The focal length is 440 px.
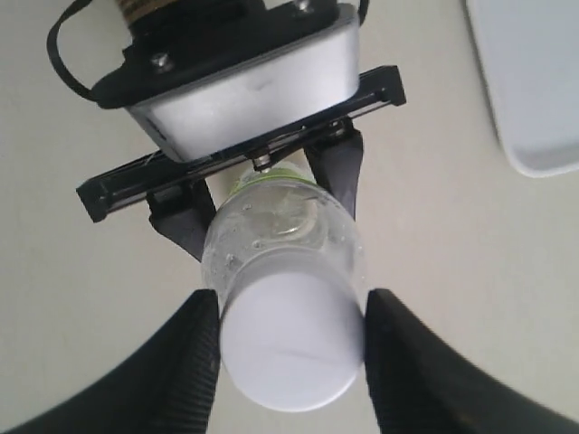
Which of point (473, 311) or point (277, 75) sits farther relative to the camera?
point (473, 311)

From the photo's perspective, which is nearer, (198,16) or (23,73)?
(198,16)

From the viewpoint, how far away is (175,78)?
129 millimetres

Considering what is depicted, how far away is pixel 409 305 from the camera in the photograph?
360 millimetres

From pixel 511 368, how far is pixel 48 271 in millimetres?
371

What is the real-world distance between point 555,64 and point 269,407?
1.340ft

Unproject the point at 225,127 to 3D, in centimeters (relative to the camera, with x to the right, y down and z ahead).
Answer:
(-1.9, -2.2, 13.6)

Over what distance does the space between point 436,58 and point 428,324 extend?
0.216 m

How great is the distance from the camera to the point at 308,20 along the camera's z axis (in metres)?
0.133

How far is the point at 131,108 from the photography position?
0.130 meters

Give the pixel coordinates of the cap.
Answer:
[289, 349]

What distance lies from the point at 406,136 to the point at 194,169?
0.208 m

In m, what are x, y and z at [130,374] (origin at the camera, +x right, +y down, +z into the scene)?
(-0.027, 0.030, 0.076)

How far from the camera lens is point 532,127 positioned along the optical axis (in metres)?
0.373

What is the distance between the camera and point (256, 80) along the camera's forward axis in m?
0.131

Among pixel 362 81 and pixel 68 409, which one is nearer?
pixel 68 409

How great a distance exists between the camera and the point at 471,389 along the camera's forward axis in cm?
7.1

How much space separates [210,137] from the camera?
0.449 feet
